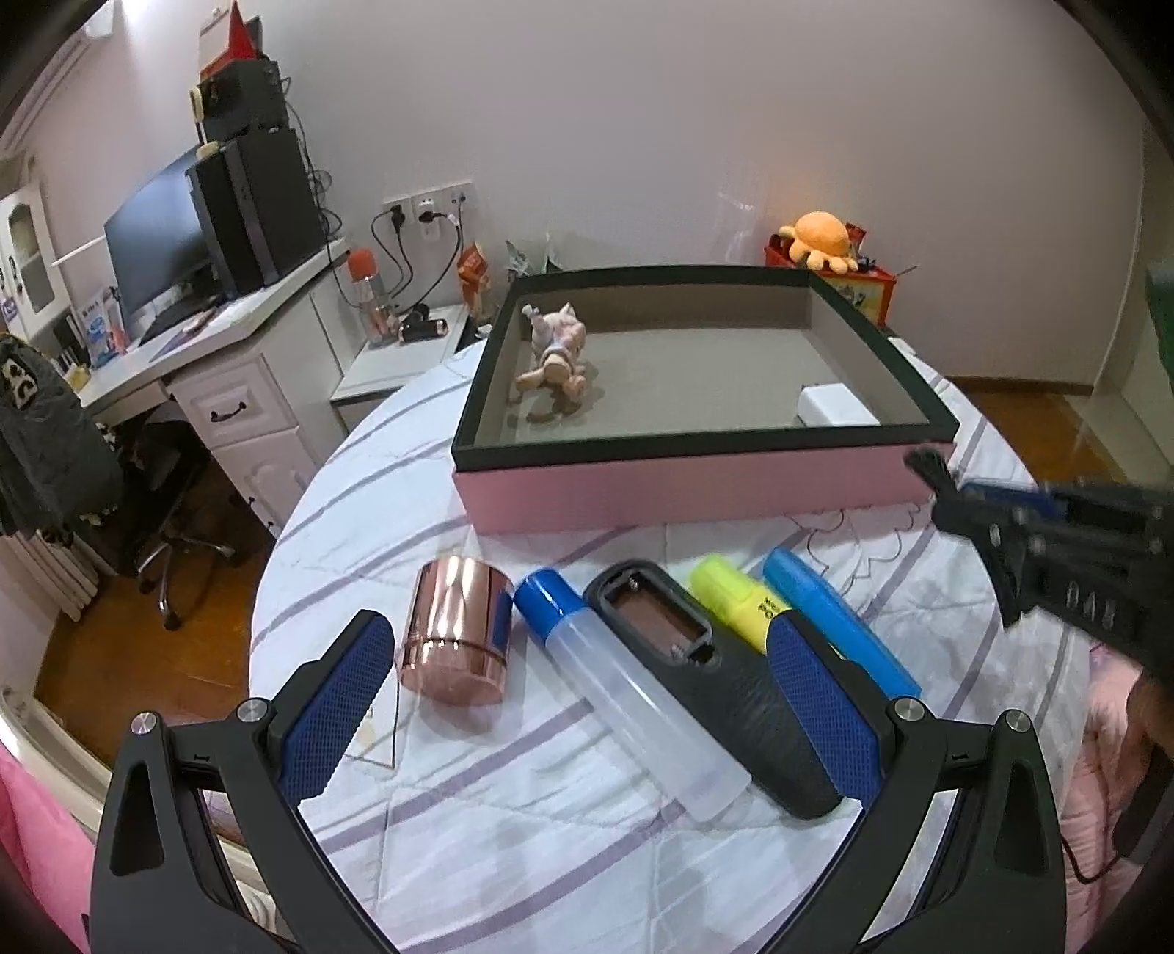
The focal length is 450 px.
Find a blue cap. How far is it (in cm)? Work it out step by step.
Position in the image: (544, 597)
Endpoints: (525, 619), (566, 582)
Span in pixels = √((566 - 525)² + (619 - 582)²) = 55 px
True span ≈ 2.4 cm
Depth = focal length · true span / span in pixels = 450 · 2.4 / 55 = 19.6 cm
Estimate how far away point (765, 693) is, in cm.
15.4
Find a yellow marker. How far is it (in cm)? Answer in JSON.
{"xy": [739, 601], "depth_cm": 18.4}
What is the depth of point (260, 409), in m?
0.742
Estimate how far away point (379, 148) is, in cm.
83.0
